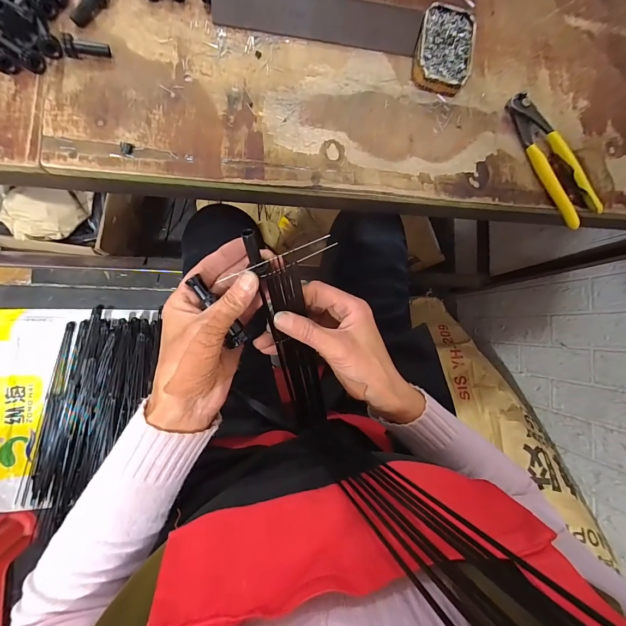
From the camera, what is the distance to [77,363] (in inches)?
36.53

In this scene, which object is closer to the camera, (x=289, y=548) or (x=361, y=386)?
(x=289, y=548)

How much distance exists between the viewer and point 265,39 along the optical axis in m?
0.34

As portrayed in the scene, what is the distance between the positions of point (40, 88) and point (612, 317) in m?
0.92

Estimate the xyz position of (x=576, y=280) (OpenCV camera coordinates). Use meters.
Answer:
(0.565, -0.071, 0.683)

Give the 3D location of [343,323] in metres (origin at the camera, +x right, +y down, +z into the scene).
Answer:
(0.028, 0.009, 0.285)

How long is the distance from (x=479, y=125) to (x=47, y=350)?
1158mm

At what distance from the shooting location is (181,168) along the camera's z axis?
31.6cm

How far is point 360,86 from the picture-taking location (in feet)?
1.15

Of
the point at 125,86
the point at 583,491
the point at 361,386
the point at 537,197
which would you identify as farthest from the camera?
the point at 583,491

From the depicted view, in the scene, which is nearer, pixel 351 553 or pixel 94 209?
pixel 351 553

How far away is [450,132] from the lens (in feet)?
1.19

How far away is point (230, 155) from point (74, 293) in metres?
0.89

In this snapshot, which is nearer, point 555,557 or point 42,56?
point 555,557

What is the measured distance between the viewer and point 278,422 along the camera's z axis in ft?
1.33

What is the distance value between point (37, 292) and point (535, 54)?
48.16 inches

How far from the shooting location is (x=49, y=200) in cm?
70.4

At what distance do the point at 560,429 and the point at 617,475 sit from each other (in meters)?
0.12

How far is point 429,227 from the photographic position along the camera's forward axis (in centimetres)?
106.7

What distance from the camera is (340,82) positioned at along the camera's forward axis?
346 millimetres

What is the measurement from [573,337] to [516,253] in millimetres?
247

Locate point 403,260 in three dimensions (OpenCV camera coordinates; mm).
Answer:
(116, -68, 411)

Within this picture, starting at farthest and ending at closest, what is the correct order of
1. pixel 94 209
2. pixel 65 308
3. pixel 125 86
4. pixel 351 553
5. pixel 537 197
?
pixel 65 308
pixel 94 209
pixel 537 197
pixel 125 86
pixel 351 553
